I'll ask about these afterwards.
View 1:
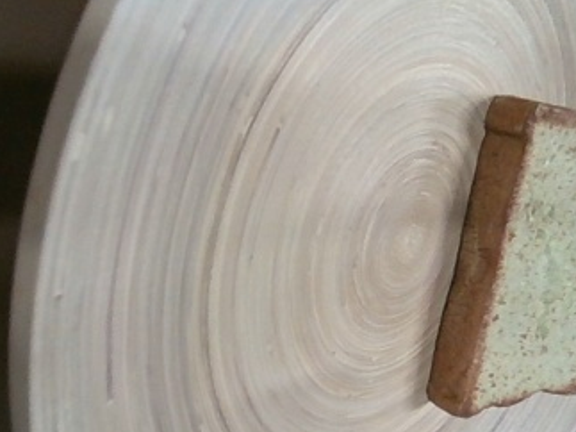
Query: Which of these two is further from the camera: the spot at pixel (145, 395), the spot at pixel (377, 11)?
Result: the spot at pixel (377, 11)
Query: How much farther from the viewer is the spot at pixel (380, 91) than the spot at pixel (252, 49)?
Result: 5.2cm
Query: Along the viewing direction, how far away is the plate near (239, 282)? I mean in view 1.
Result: 18.4cm
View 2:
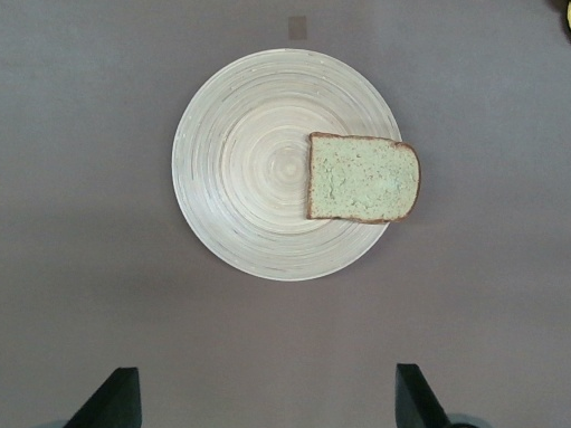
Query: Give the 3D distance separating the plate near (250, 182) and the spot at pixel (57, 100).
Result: 28.8cm
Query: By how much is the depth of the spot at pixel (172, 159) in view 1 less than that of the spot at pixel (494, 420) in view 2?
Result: 51.4cm
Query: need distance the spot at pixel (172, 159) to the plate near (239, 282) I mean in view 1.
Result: 5.2cm
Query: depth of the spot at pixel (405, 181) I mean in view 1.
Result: 23.1cm
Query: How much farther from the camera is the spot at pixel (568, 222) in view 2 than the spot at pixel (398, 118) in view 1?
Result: 38.1cm
